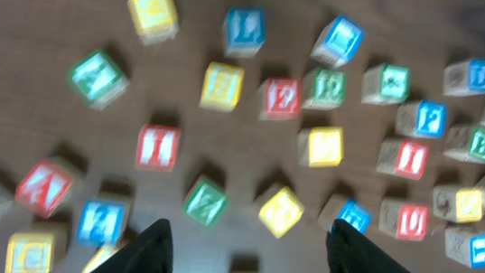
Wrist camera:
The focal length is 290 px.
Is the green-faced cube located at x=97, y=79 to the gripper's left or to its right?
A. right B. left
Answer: B. left
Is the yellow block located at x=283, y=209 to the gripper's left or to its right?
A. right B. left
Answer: A. right
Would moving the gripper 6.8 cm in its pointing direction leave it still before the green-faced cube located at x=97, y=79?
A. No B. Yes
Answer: B. Yes
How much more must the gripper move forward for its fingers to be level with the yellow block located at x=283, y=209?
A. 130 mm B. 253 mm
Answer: A. 130 mm
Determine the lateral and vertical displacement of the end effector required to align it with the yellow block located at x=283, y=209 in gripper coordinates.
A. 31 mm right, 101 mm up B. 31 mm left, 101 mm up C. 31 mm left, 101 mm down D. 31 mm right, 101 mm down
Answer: D. 31 mm right, 101 mm down
